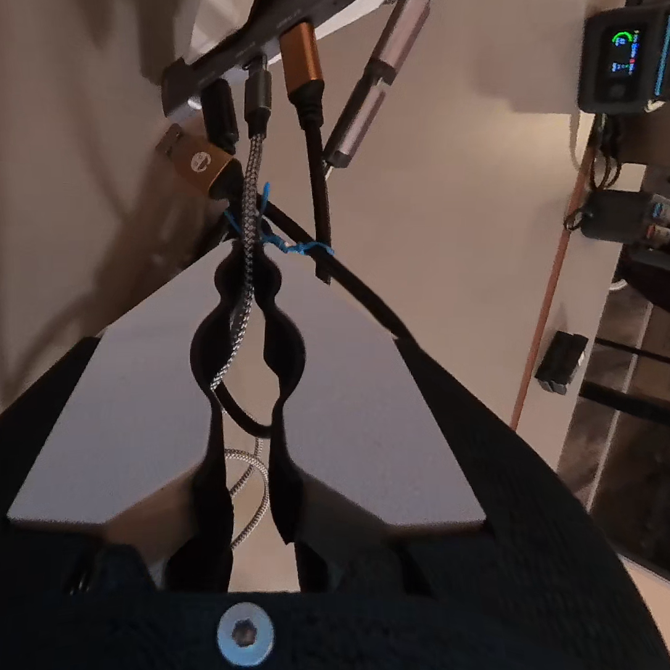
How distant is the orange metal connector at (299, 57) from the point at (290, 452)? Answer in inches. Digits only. 4.8
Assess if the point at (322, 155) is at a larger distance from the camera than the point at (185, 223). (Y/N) N.
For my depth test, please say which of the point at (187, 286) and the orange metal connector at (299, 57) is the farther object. orange metal connector at (299, 57)
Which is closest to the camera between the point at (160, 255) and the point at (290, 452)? point at (290, 452)
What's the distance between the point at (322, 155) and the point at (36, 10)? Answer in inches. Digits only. 4.2
